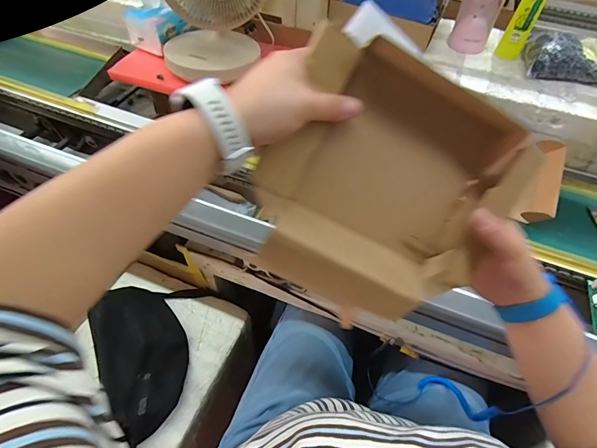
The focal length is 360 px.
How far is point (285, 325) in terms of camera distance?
627 mm

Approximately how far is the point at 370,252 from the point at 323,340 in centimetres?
30.4

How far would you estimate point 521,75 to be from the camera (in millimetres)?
725

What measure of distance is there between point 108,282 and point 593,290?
1.998 ft

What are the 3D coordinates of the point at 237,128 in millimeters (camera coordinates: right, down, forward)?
(-42, -66, 247)

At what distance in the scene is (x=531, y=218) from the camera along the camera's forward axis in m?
0.552

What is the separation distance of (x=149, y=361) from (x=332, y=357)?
305 millimetres

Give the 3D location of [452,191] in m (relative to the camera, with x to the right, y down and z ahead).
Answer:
(0.141, -0.030, 0.327)

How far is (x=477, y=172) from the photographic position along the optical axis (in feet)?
1.055

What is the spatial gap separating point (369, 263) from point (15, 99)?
0.822m

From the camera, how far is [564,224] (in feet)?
1.814

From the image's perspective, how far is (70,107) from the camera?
27.17 inches

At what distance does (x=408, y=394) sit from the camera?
55.5cm

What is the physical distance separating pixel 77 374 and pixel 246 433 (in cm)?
34.7

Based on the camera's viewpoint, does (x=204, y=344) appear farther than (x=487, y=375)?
Yes

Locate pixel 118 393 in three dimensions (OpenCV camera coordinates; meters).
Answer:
(-0.273, 0.257, 0.543)

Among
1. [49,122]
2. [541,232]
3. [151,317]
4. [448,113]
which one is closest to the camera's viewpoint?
[448,113]

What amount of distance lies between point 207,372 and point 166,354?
0.077 metres

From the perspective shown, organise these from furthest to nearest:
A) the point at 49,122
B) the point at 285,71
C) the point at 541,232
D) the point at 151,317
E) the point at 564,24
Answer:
the point at 564,24, the point at 49,122, the point at 151,317, the point at 541,232, the point at 285,71

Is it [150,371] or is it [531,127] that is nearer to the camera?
[150,371]

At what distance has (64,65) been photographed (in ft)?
2.681

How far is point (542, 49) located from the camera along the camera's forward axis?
704 mm

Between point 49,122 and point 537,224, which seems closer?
point 537,224
